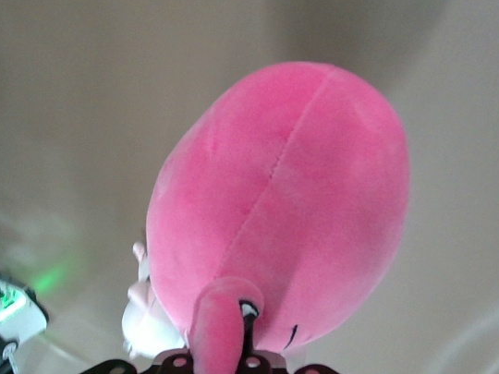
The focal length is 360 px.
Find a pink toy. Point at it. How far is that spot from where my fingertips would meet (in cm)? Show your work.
Where the fingertips would meet: at (225, 351), depth ≈ 16.4 cm
Pink toy: at (277, 205), depth ≈ 15.1 cm
Ahead = object depth - fingertip depth = 15.1 - 16.4 = -1.3 cm
Right of the fingertips ≈ 2.3 cm
Down from the fingertips ≈ -6.7 cm
Total distance = √(ahead² + right² + down²) = √((-1.3)² + 2.3² + (-6.7)²) = 7.2 cm
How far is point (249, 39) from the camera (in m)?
0.386
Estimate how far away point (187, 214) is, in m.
0.157
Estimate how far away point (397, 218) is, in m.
0.177
